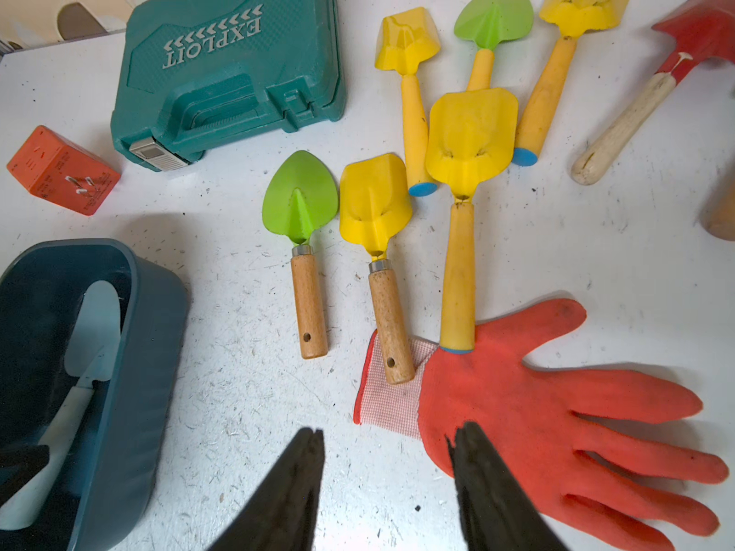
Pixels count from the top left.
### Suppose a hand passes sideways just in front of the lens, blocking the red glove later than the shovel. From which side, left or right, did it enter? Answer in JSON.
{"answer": "left"}

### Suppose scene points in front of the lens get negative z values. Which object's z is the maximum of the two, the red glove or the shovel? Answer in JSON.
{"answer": "the red glove"}

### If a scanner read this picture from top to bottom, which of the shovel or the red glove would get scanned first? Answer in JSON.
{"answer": "the shovel"}

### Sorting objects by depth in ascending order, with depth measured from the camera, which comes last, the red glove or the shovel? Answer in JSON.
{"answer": "the shovel"}

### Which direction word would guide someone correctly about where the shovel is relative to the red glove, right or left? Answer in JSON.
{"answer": "left"}

